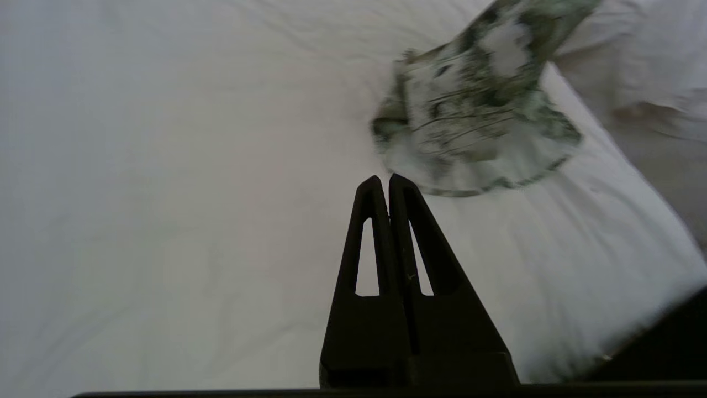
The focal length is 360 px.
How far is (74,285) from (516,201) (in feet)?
1.722

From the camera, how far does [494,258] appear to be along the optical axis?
454mm

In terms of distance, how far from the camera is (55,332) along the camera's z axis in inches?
11.48

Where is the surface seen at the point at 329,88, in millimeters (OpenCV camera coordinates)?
(-37, -174, 545)

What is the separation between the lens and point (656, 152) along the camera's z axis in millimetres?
1004

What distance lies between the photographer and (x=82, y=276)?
32.0 centimetres

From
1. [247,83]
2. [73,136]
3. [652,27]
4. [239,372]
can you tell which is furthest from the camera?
[652,27]

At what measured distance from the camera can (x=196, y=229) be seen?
0.374 meters

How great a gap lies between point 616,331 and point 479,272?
0.651 ft

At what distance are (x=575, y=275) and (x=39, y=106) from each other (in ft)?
2.249

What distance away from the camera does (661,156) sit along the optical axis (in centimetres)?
99.4

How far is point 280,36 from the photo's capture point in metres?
0.567

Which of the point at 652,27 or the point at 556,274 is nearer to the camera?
the point at 556,274

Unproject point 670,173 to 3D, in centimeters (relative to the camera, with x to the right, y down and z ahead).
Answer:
(87.4, -8.1, 98.2)

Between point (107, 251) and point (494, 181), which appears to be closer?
point (107, 251)

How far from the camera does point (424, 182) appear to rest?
483mm

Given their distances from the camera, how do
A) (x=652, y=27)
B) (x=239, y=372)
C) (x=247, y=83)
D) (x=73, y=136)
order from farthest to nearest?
(x=652, y=27) → (x=247, y=83) → (x=73, y=136) → (x=239, y=372)

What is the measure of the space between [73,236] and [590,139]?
0.758 metres

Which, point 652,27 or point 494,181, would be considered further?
point 652,27

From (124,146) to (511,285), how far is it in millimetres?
483

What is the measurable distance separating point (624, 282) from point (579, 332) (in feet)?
0.419

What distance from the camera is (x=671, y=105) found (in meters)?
0.925

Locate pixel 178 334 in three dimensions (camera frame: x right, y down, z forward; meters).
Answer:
(-0.155, 0.116, 0.316)
